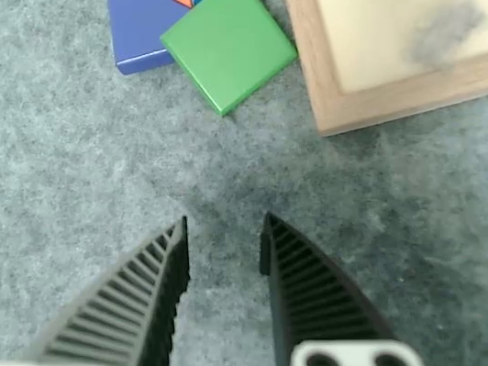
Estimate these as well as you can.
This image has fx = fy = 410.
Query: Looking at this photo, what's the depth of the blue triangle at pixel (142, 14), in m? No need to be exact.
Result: 0.16
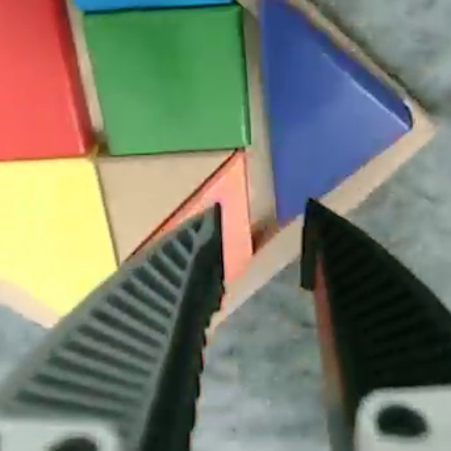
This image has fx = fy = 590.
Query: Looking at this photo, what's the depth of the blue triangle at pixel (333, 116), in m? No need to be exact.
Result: 0.14
